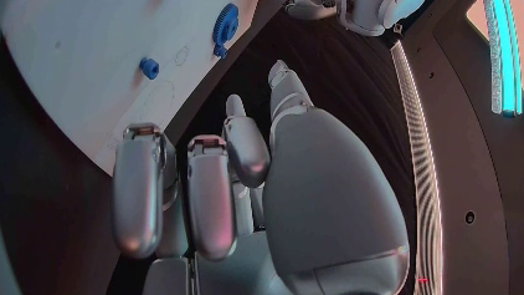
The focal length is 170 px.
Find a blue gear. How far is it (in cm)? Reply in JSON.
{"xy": [225, 26], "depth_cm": 23.8}
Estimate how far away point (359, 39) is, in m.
1.785
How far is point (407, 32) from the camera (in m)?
2.392
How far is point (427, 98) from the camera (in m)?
1.554
